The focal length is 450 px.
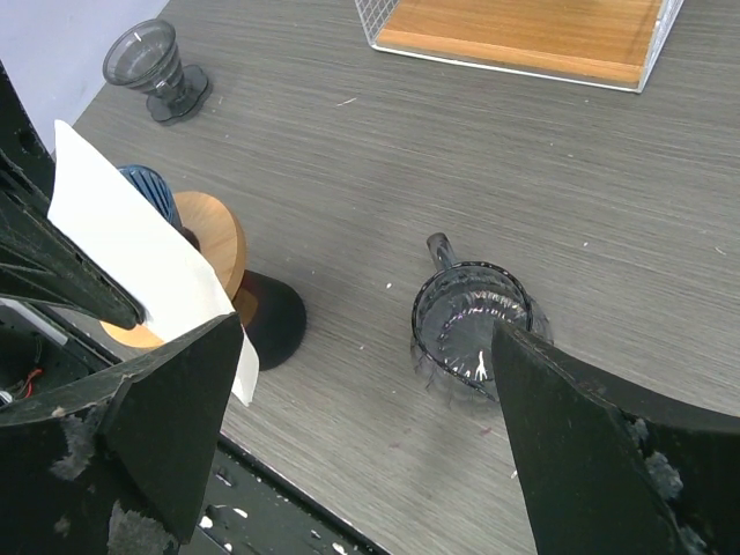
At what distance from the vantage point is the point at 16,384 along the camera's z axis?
0.48 m

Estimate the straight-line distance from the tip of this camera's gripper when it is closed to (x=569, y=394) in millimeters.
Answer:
72

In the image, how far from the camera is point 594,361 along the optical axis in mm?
344

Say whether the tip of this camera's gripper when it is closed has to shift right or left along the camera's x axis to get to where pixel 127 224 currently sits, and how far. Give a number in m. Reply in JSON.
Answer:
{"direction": "left", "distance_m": 0.086}

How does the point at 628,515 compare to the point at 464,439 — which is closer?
the point at 628,515

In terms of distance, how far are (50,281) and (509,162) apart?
0.38m

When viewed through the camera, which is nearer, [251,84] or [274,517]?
[274,517]

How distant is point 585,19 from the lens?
453 mm

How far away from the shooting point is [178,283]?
176 millimetres

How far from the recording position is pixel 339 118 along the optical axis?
1.696 feet

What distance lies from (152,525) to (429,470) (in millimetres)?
289

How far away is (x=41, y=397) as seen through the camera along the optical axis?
8.3 cm

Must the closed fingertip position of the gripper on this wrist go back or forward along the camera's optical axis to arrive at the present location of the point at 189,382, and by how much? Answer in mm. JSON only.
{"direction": "back", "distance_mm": 40}

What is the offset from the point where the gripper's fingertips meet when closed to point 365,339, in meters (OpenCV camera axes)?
(-0.002, 0.038, 0.256)

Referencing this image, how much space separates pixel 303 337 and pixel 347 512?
15.4 cm

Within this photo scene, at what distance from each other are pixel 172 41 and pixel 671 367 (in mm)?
618

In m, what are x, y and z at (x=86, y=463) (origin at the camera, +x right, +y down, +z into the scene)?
(-0.045, 0.029, 0.071)

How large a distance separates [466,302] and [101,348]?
1.325 feet

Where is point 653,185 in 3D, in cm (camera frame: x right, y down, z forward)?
(24.0, -7.8, 38.2)

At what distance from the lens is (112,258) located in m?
0.18

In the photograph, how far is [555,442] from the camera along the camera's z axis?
0.322 feet

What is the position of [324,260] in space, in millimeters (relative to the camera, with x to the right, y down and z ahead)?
(-47, -16, 450)

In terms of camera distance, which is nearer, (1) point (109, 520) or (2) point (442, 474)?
(1) point (109, 520)

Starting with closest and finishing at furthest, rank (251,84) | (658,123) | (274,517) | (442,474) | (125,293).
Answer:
(125,293), (442,474), (274,517), (658,123), (251,84)

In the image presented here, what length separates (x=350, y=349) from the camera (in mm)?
406

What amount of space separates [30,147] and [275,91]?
43.6 centimetres

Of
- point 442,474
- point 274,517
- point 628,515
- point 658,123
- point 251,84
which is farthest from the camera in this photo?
point 251,84
